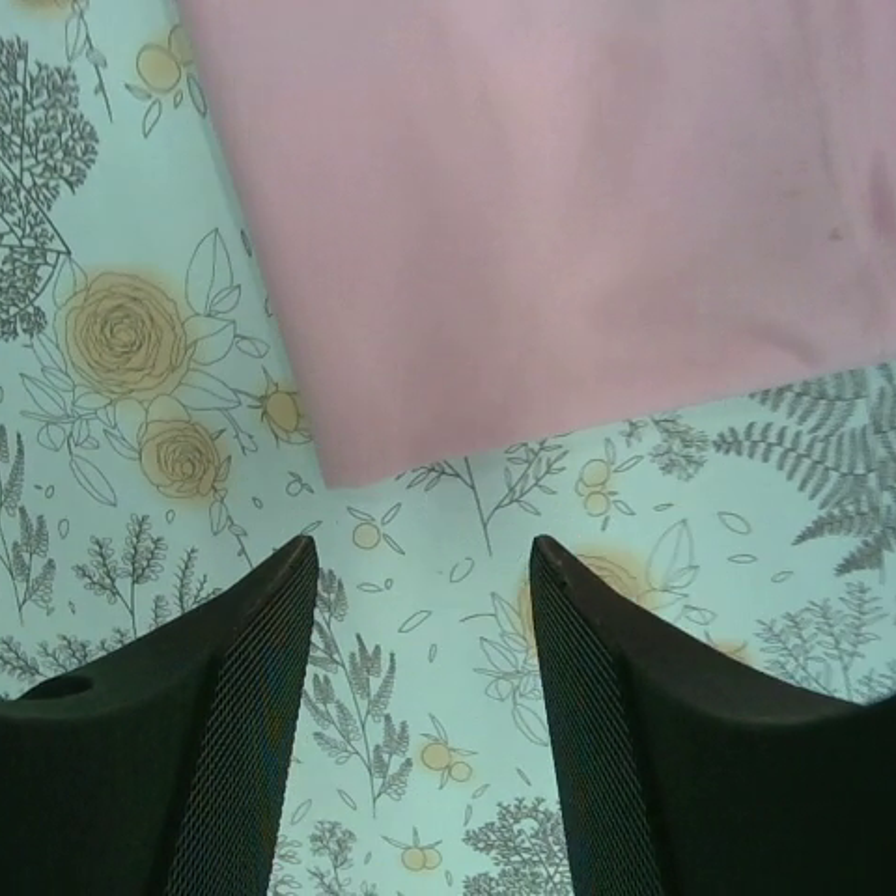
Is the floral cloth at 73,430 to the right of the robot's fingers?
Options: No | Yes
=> No
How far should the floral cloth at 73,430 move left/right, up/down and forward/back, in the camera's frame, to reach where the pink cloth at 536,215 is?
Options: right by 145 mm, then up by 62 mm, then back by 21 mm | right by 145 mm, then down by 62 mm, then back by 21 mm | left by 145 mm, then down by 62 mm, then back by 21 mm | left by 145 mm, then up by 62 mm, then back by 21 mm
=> right by 145 mm, then up by 62 mm, then back by 21 mm
